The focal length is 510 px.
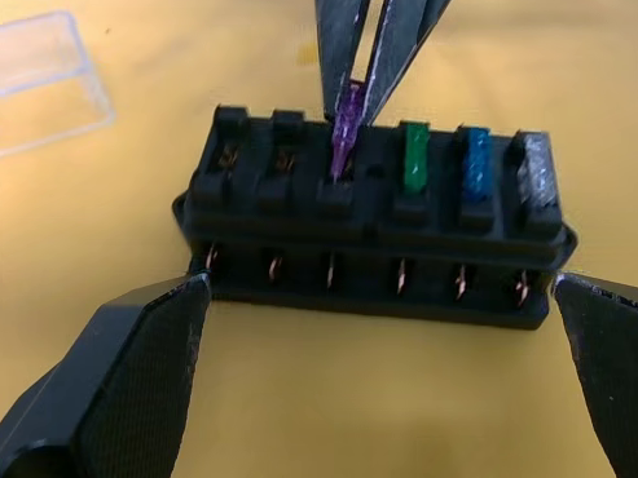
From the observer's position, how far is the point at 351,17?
118mm

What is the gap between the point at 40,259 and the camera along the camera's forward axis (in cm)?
14.8

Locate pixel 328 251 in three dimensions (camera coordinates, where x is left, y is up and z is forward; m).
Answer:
(-0.002, -0.003, 0.132)

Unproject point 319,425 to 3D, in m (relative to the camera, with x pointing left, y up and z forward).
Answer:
(0.000, -0.044, 0.120)

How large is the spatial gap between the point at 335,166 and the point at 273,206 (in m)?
0.020

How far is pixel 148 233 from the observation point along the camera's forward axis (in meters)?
0.154

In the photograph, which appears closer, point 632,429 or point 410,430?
point 632,429

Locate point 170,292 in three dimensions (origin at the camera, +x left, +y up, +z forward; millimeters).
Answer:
(25, -9, 85)

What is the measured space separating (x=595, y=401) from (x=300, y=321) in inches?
3.00

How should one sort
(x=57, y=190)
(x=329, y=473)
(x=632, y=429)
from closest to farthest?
(x=632, y=429)
(x=329, y=473)
(x=57, y=190)

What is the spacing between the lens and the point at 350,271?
0.138 m

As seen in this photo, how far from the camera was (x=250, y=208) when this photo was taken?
0.128m

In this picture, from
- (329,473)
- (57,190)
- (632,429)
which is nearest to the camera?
(632,429)

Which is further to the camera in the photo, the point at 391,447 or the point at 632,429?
the point at 391,447

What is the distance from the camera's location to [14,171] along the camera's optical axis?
16.7cm

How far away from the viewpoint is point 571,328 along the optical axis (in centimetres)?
9.6

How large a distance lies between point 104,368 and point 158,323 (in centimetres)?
1.4

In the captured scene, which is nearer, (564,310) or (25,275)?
(564,310)

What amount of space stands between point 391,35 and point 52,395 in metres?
0.098

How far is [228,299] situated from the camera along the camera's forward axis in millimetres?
141

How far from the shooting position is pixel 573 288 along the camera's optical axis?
0.313ft

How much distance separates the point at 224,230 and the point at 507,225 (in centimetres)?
7.1

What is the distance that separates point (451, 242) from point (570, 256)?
46 millimetres
